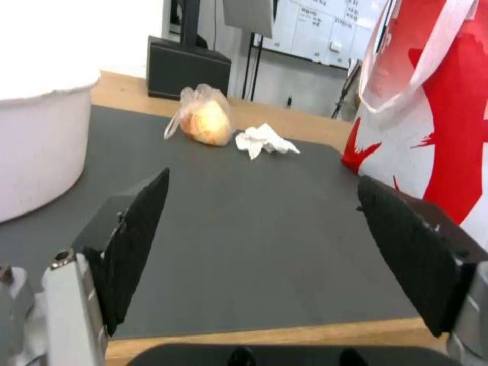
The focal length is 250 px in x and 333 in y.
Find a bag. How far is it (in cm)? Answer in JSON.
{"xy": [202, 116], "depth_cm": 43.9}
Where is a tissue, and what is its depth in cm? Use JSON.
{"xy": [253, 140], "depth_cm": 47.4}
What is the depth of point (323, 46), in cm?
296.3
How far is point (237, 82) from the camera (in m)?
3.005
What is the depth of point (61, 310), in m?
0.061
